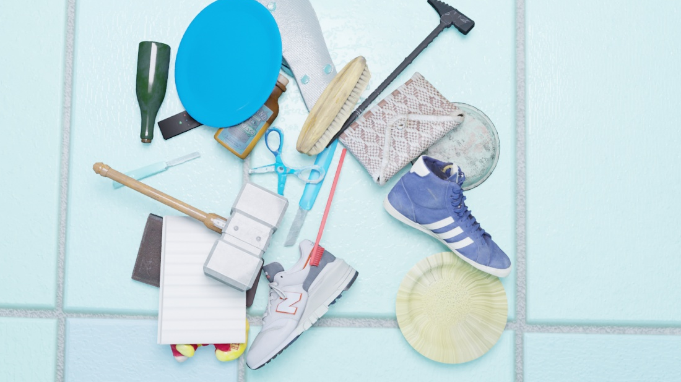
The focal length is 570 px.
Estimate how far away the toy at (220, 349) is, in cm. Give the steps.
Opposite edges: (173, 355), (249, 329)
Actual size across the line of sight ≈ 13.8 cm
Size in the image = √((249 − 173)² + (355 − 329)²) = 80 px
Depth = focal length × actual size ÷ size in the image = 570 × 13.8 ÷ 80 = 98.3 cm
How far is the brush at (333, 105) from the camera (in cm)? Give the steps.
Opposite edges: (364, 58), (301, 153)
Actual size across the line of sight ≈ 19.1 cm
Size in the image = √((364 − 301)² + (153 − 58)²) = 114 px
Depth = focal length × actual size ÷ size in the image = 570 × 19.1 ÷ 114 = 95.5 cm
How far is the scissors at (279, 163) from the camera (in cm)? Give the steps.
Opposite edges: (267, 128), (322, 179)
Actual size across the line of sight ≈ 12.9 cm
Size in the image = √((322 − 267)² + (179 − 128)²) = 75 px
Depth = focal length × actual size ÷ size in the image = 570 × 12.9 ÷ 75 = 98.0 cm
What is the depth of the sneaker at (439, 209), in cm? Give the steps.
Opposite edges: (390, 190), (511, 265)
Actual size across the line of sight ≈ 23.1 cm
Size in the image = √((511 − 390)² + (265 − 190)²) = 142 px
Depth = focal length × actual size ÷ size in the image = 570 × 23.1 ÷ 142 = 92.7 cm
